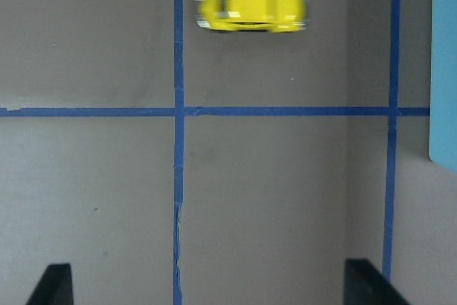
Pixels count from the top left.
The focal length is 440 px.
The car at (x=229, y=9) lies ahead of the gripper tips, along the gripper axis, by 321 mm.
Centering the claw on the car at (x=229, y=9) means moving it 47 mm to the right and 135 mm up.
